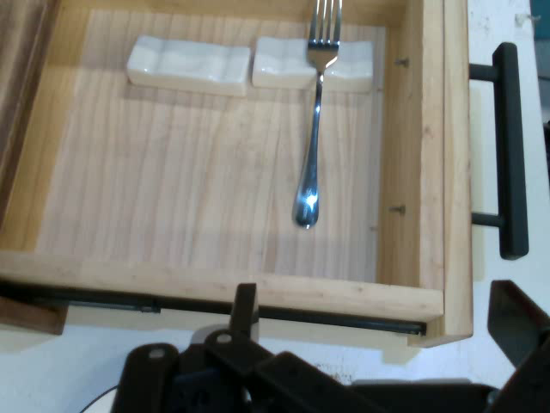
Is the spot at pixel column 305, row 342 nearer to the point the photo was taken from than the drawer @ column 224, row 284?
no
